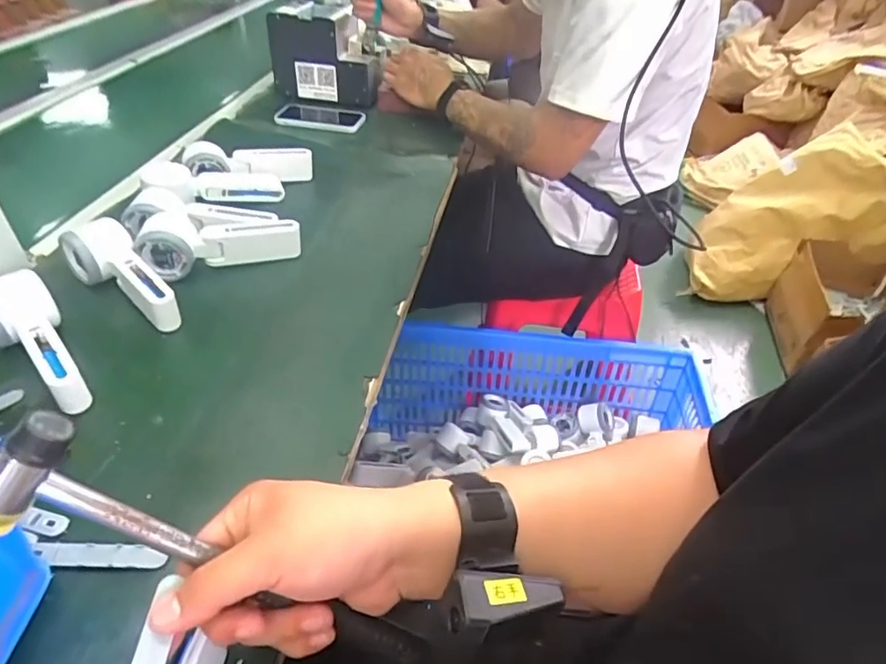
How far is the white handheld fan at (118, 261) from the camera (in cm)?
56.8
